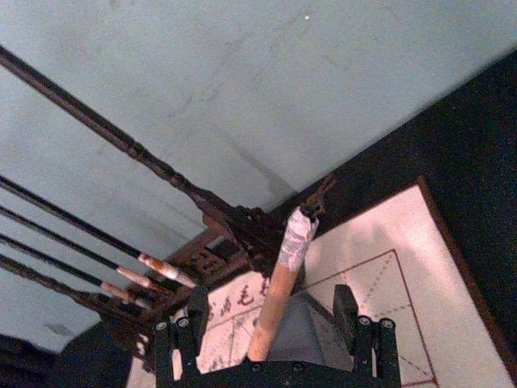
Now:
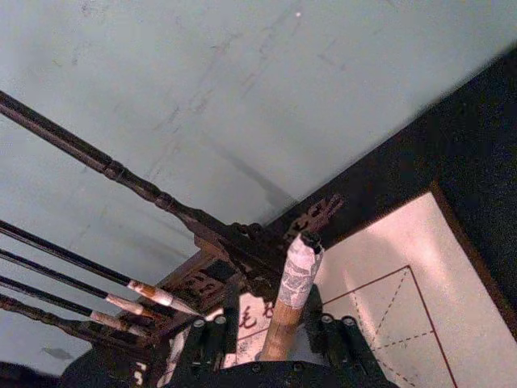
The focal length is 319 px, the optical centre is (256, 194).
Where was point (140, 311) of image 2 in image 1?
[147, 284]
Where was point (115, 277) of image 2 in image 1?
[127, 249]
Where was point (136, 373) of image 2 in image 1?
[139, 344]
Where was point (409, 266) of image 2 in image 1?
[394, 250]
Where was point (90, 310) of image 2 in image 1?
[100, 281]
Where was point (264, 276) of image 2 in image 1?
[264, 254]
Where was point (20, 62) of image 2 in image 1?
[49, 48]
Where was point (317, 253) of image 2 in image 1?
[312, 222]
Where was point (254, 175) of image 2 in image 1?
[257, 164]
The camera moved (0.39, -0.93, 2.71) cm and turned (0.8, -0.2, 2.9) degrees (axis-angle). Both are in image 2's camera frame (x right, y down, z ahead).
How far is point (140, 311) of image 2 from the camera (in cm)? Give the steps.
Same point in image 1: (147, 284)
Lens distortion: small
Corrected for the turn = (147, 284) rotated by (-0.8, 0.2, -2.9) degrees = (153, 294)
Parallax in y = 294 − 311 = -17 px
Pixels from centre = 294 − 194 = 100 px
Depth = (focal length × move down − pixels from centre × move ahead) / parallax = (319 × (-0.93) − 100 × 2.71) / (-17) = (-296.67 − 271) / (-17) = -567.67 / (-17) = 33.4 cm
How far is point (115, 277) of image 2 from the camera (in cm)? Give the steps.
Same point in image 1: (127, 249)
Lens distortion: small
Corrected for the turn = (127, 249) rotated by (-0.8, 0.2, -2.9) degrees = (131, 260)
Parallax in y = 260 − 277 = -17 px
Pixels from centre = 260 − 194 = 66 px
Depth = (focal length × move down − pixels from centre × move ahead) / parallax = (319 × (-0.93) − 66 × 2.71) / (-17) = (-296.67 − 178.86) / (-17) = -475.53 / (-17) = 28.0 cm
